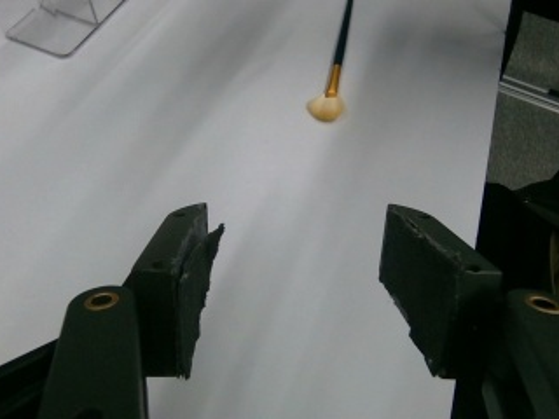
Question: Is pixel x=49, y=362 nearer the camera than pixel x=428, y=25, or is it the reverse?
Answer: pixel x=49, y=362

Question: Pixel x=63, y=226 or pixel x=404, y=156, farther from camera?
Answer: pixel x=404, y=156

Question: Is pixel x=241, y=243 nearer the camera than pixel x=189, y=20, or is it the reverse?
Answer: pixel x=241, y=243

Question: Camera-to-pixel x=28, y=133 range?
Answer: 0.248 meters

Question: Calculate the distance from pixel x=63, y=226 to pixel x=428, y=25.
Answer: 0.346 meters

